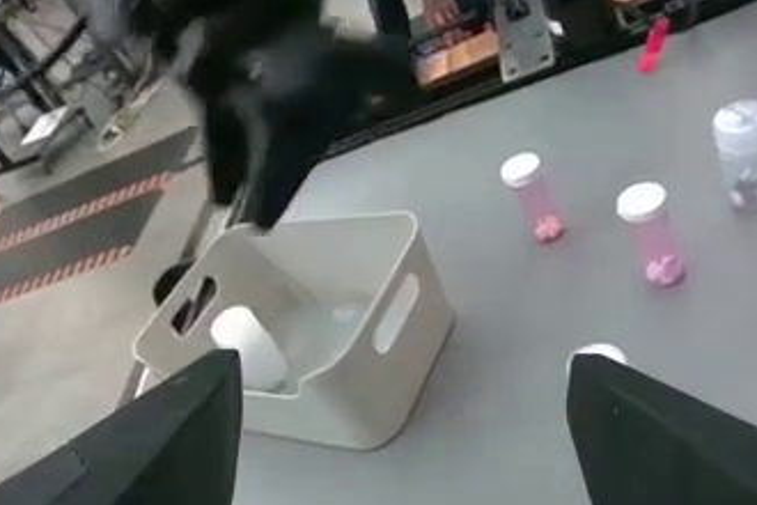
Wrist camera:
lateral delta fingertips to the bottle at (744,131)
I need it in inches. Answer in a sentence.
The left/right gap between the gripper fingers and the bottle at (744,131) measures 8.7 inches to the right.
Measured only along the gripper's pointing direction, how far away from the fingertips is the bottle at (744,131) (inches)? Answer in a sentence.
Measured along the approach axis, the fingertips are short of the bottle at (744,131) by 12.9 inches.
